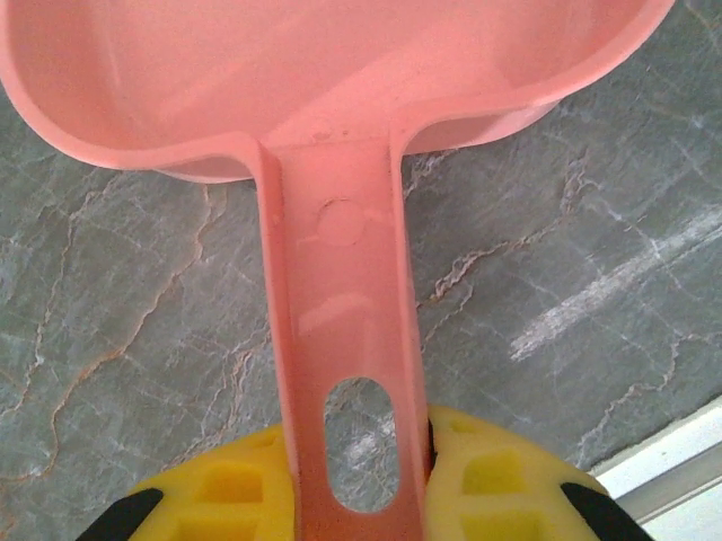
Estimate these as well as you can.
For this image, determine the depth of the spot at pixel x=280, y=431. In meters, please.
0.081
Can you tell how far the spot at pixel x=592, y=290 is from the camera? In meters, please.
0.119
what's the gap in depth from the spot at pixel x=63, y=121 to the spot at pixel x=244, y=89
In meters, please.
0.027
I want to know how far the spot at pixel x=220, y=395 is from the camera. In meters, please.
0.137
How far back from the lens is the spot at pixel x=37, y=338? In meters, please.
0.144
Guess how far the spot at pixel x=466, y=502 is from the lens. In meters, please.
0.060
